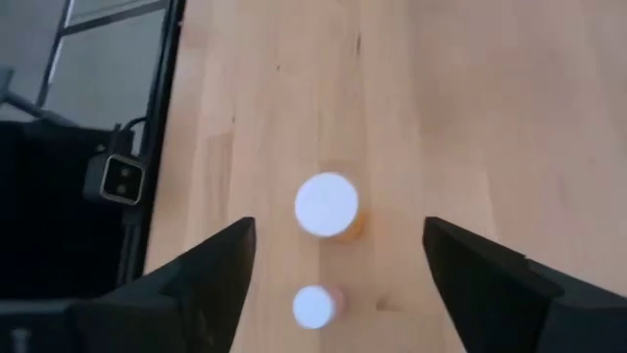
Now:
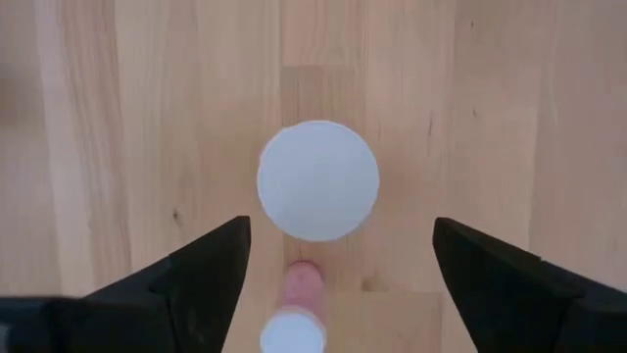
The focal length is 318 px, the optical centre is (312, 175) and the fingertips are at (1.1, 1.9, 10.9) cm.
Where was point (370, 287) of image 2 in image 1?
[384, 307]
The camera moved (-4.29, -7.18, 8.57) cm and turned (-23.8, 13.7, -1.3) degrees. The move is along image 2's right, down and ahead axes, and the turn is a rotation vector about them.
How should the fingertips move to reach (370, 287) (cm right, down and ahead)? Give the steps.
Same point in image 1: (384, 307)
Lens distortion: small
With the camera's turn undone = (384, 307) rotated by (23.8, -13.7, 1.3) degrees = (302, 167)
Parallax in y = 167 - 287 = -120 px
Pixels from centre = 167 - 175 = -8 px
Depth = (focal length * move down - pixels from centre * move ahead) / parallax = (318 * (-7.18) - (-8) * 8.57) / (-120) = (-2283.24 - (-68.56)) / (-120) = -2214.68 / (-120) = 18.5 cm
Right of the camera = (x - centre x) * depth / focal length = (370 - 312) * 18.5 / 318 = 3.4 cm
Down from the camera = (y - centre y) * depth / focal length = (287 - 175) * 18.5 / 318 = 6.5 cm
From the fingertips = (right, down, depth) - fingertips = (3.4, 6.5, 18.5) - (1.1, 1.9, 10.9) = (2.3, 4.6, 7.6) cm
Between the fingers? no
